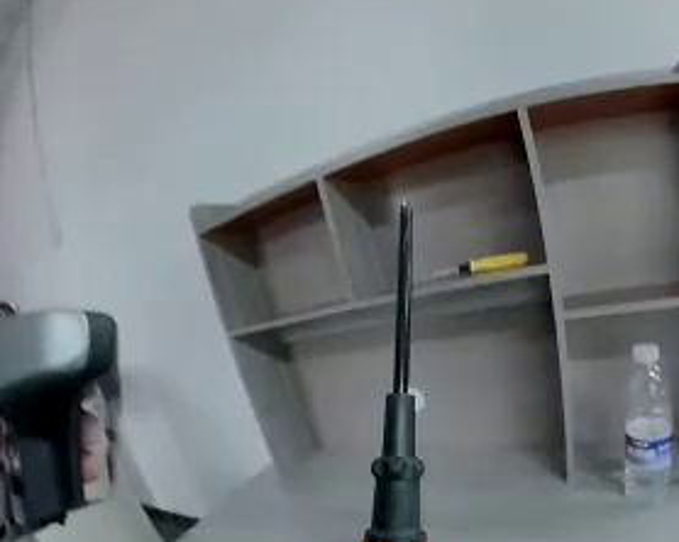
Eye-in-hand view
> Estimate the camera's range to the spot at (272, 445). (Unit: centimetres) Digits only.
73.9
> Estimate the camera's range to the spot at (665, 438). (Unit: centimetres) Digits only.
31.6
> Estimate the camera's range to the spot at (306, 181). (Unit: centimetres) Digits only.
60.5
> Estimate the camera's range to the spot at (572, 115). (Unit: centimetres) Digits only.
47.2
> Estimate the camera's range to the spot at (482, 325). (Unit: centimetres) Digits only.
61.3
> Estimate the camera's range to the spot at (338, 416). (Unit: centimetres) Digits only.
79.2
